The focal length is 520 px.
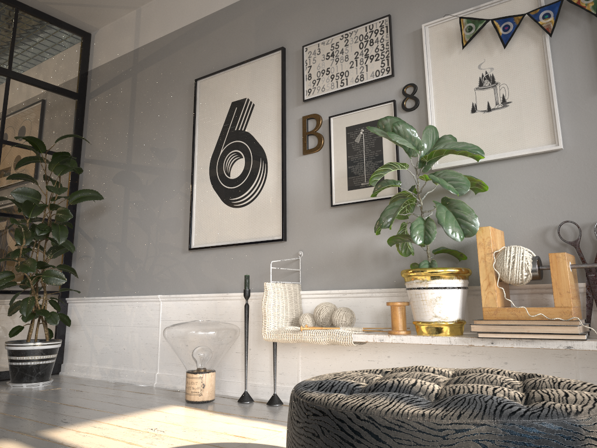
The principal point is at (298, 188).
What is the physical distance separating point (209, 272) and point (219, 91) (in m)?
1.24

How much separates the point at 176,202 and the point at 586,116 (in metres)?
2.59

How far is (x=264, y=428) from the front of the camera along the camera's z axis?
87.9 inches

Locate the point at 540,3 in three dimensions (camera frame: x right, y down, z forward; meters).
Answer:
(1.11, -0.85, 2.37)

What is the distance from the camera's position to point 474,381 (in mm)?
1193

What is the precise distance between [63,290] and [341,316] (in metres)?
2.37

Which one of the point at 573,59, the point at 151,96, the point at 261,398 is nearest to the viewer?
the point at 573,59

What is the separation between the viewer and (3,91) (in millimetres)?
4078

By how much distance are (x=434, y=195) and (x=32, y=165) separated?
10.8ft

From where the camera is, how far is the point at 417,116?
267 cm

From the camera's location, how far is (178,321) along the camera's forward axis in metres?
3.45

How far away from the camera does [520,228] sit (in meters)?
2.27

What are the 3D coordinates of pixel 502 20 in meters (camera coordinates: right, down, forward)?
(0.96, -0.79, 2.43)

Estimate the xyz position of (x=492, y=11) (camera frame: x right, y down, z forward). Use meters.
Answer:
(0.94, -0.86, 2.50)

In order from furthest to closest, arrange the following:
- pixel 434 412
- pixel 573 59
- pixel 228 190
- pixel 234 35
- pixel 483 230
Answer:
pixel 234 35 → pixel 228 190 → pixel 573 59 → pixel 483 230 → pixel 434 412

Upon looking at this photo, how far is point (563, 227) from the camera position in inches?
85.6

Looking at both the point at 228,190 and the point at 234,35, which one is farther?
the point at 234,35

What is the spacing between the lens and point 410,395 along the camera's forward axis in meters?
1.04

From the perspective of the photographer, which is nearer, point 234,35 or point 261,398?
point 261,398

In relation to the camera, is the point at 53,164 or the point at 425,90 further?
the point at 53,164

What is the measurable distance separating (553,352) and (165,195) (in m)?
2.68

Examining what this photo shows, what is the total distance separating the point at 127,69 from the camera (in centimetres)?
434

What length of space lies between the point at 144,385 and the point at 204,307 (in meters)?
0.74
